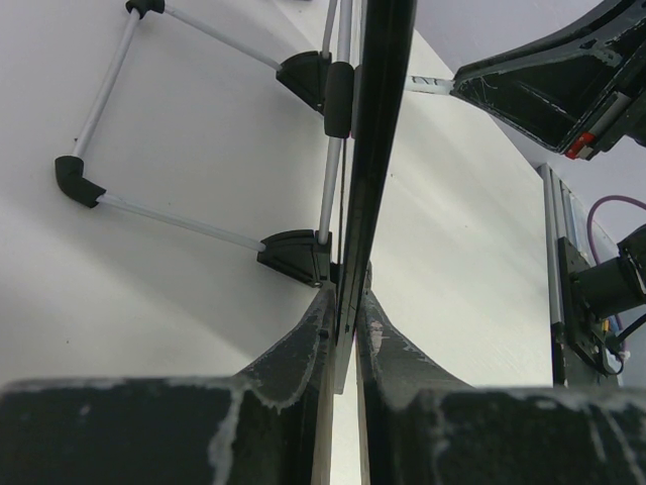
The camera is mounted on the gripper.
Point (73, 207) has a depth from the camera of 0.199 metres.
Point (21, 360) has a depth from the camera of 0.162 metres.
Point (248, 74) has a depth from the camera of 0.325 metres.
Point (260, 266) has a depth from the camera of 0.249 metres.
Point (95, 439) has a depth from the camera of 0.033 metres.
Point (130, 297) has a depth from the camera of 0.196 metres.
